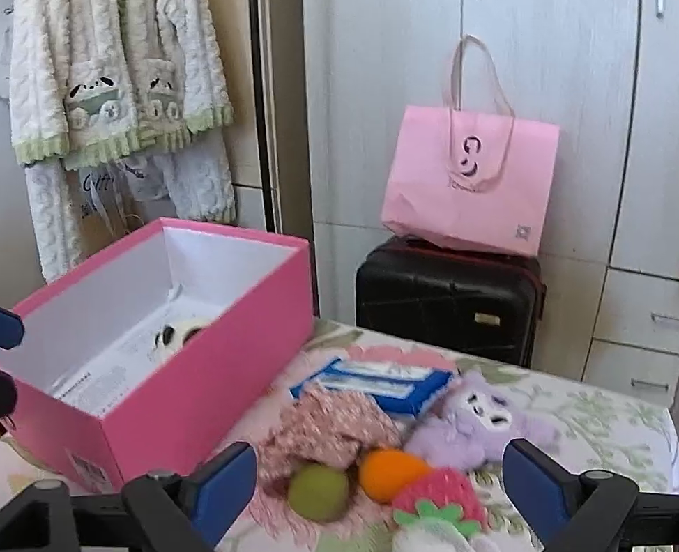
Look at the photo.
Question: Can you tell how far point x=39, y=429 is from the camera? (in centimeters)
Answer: Somewhere near 35cm.

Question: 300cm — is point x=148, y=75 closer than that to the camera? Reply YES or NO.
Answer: YES

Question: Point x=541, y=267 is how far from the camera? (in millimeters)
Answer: About 1080mm from the camera.

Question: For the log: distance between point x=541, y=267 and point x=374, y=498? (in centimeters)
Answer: approx 86cm

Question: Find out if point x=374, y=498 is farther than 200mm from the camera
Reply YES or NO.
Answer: YES

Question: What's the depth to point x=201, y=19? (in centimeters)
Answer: About 114cm.

